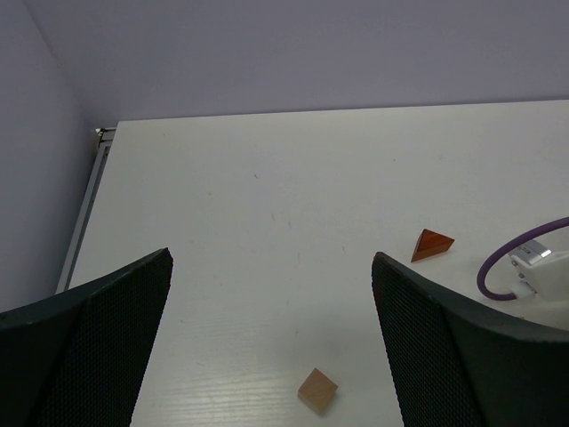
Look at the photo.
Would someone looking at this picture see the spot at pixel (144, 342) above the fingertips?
No.
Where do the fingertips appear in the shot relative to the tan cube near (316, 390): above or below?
The fingertips appear above the tan cube near (316, 390) in the shot.
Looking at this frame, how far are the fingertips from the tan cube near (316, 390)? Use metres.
I estimate 0.265 metres.
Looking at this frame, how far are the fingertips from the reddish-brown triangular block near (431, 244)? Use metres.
I estimate 0.373 metres.
